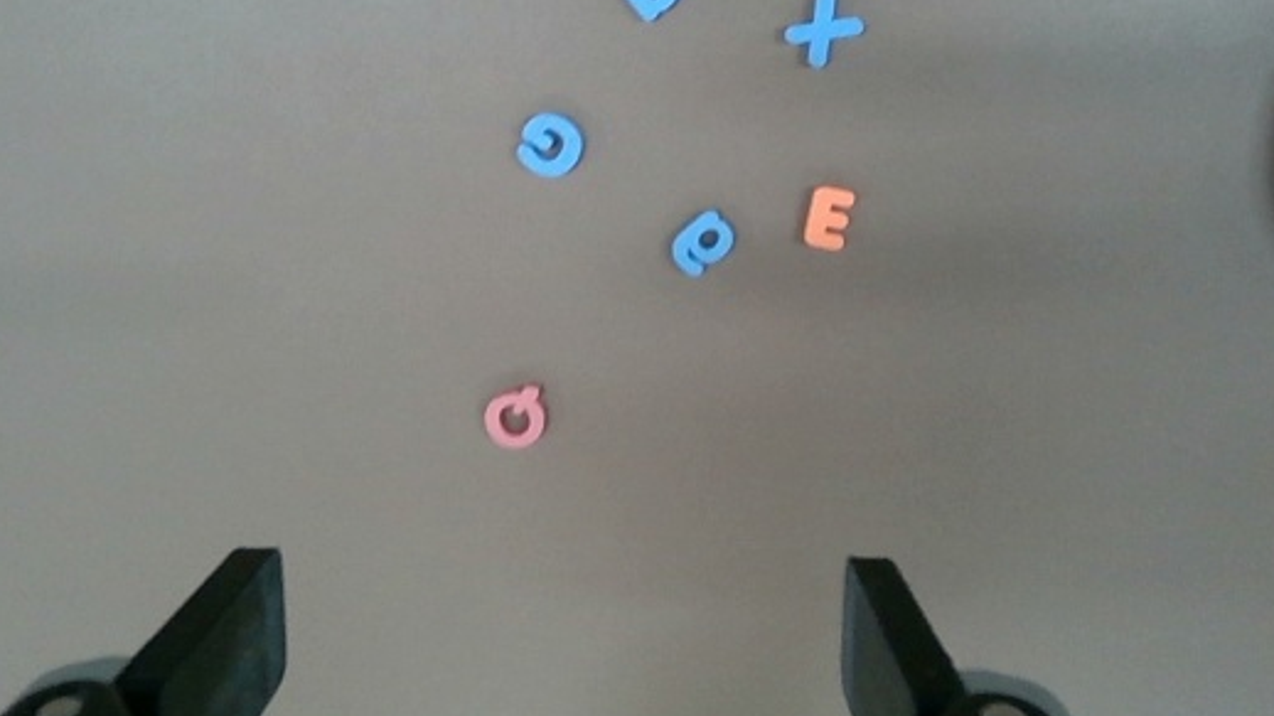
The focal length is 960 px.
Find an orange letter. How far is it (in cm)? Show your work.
Location: (827, 207)
Edges: (821, 246), (836, 187)
Size in the image = √((836 - 821)² + (246 - 187)²) = 61 px
Real size ≈ 3.2 cm
Distance = focal length × real size / size in the image = 960 × 3.2 / 61 = 50.4 cm
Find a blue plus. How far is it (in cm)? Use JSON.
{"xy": [822, 28], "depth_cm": 47.5}
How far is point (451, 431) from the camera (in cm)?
53.8
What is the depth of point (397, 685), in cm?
57.9
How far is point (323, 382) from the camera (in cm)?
53.2
